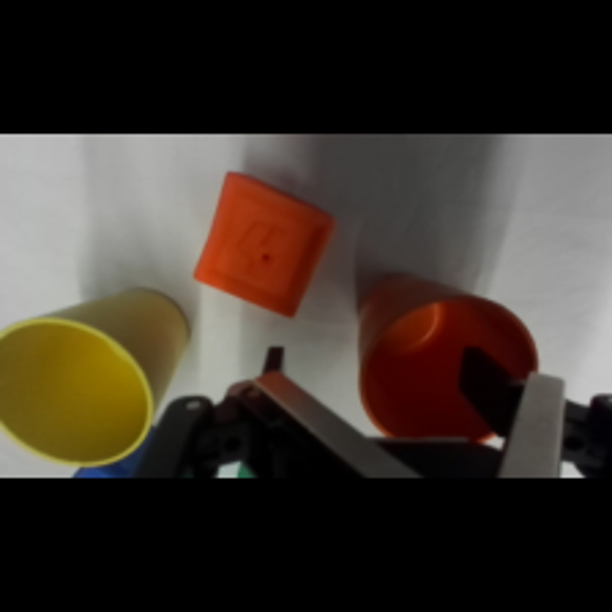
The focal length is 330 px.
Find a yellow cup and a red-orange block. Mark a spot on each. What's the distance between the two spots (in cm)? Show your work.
Yellow cup: at (83, 386), depth ≈ 20.0 cm
Red-orange block: at (263, 247), depth ≈ 16.0 cm
Gap in the image plane ≈ 13.8 cm
Depth gap = 20.0 − 16.0 = 4.0 cm
Straight-line distance = √(gap in the image plane² + depth gap²) = √(13.8² + 4.0²) = 14.4 cm
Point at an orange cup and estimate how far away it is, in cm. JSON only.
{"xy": [416, 337], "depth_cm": 22.5}
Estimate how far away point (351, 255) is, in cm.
20.8
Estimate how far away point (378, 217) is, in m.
0.201
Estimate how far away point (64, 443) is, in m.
0.171
